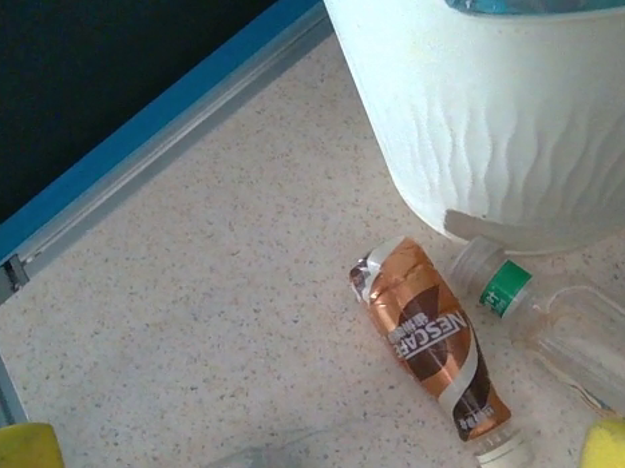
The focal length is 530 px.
the surface at column 295, row 383 to the counter at column 216, row 329 straight line	84 mm.
depth at the surface at column 295, row 383	394 mm.
estimated 3D distance, the surface at column 404, row 107 to the surface at column 161, row 42	368 mm.
the surface at column 24, row 87 or the surface at column 404, row 107 farther away	The surface at column 24, row 87.
